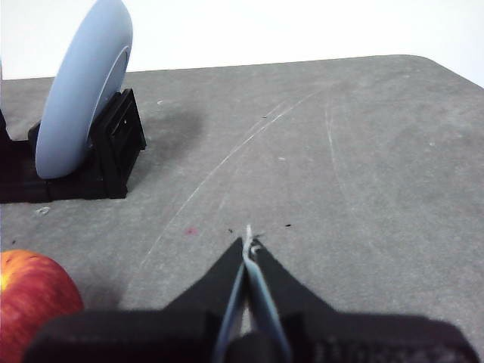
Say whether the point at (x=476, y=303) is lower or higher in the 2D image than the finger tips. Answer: lower
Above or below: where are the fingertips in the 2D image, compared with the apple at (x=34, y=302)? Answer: above
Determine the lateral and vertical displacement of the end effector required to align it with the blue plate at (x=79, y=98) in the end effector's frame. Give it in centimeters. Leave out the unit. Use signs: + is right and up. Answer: (-13.6, 3.4)
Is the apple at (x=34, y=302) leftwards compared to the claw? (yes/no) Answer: yes
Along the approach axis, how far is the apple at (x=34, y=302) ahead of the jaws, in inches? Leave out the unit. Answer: 1.3
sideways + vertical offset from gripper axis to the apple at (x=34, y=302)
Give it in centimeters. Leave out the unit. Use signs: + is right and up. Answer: (-11.5, -5.6)
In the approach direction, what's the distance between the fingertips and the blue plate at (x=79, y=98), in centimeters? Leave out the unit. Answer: 16.8
